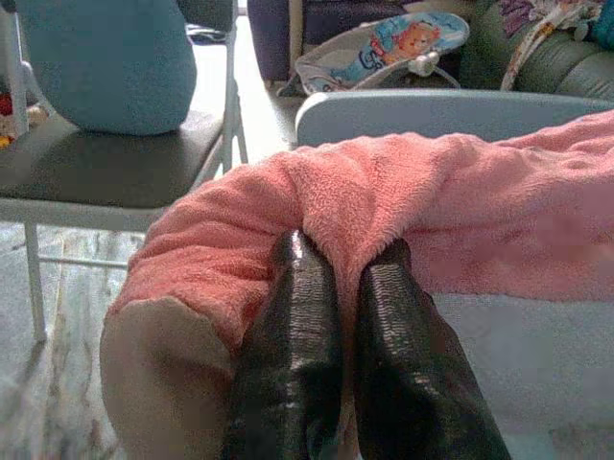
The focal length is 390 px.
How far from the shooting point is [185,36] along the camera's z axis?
0.661 m

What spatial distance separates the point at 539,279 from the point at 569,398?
3.4cm

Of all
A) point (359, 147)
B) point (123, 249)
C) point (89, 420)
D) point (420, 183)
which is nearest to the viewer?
point (420, 183)

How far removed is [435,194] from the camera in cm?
9.8

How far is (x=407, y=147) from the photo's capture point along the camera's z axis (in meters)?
0.114

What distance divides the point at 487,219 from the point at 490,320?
0.088 ft

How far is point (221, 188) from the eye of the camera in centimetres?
11.2

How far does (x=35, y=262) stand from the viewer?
2.528 feet

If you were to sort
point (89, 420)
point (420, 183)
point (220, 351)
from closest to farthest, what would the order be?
1. point (220, 351)
2. point (420, 183)
3. point (89, 420)

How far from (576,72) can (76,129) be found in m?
1.250

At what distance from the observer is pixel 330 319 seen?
0.063 meters

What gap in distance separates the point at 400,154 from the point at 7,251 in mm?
1203

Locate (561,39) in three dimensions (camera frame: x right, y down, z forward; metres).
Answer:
(0.750, -0.577, 1.158)

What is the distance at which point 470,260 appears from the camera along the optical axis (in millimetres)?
107

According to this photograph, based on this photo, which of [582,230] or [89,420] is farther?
[89,420]

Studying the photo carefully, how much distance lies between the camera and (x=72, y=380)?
795 mm

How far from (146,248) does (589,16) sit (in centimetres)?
144.6

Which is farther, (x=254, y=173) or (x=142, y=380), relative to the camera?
(x=254, y=173)

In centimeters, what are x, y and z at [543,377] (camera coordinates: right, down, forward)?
(6.3, 3.9, 10.4)

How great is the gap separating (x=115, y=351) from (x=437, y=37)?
1611mm

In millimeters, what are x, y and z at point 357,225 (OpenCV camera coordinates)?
(10, -1, 85)

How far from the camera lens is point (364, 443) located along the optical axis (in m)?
0.067

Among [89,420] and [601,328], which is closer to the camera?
[601,328]
